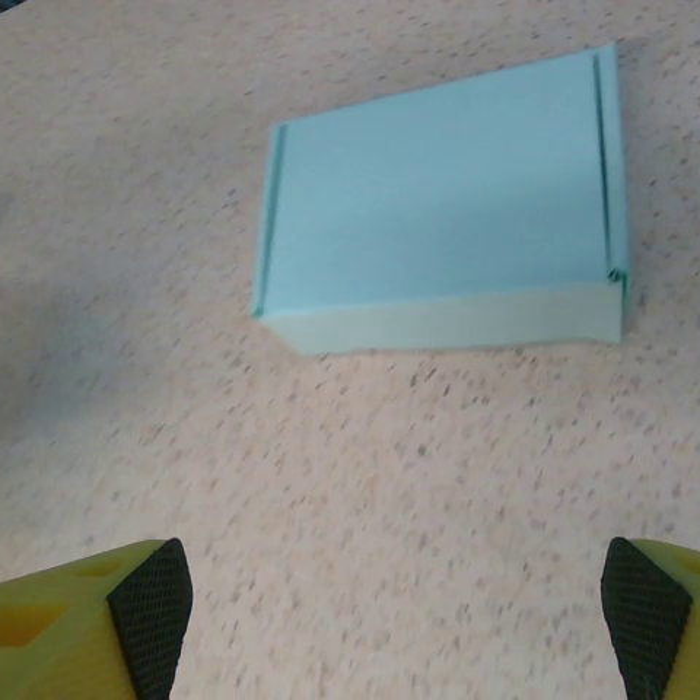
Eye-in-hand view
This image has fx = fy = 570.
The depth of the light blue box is 23 cm.
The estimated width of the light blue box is 15 cm.
